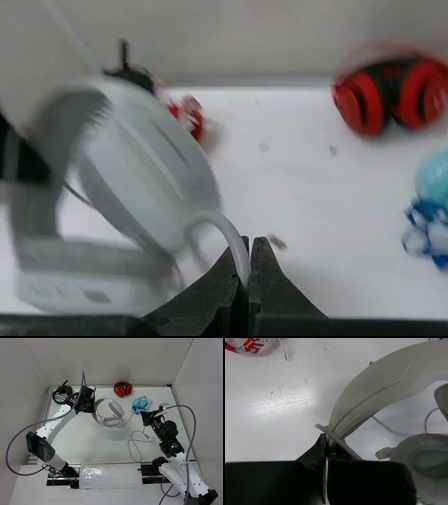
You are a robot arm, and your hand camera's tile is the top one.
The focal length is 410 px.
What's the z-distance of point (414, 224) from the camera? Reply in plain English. Point (414, 224) sits about 434 millimeters away.
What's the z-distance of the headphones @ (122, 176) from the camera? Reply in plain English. The headphones @ (122, 176) sits about 266 millimeters away.
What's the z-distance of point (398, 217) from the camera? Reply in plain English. Point (398, 217) sits about 466 millimeters away.
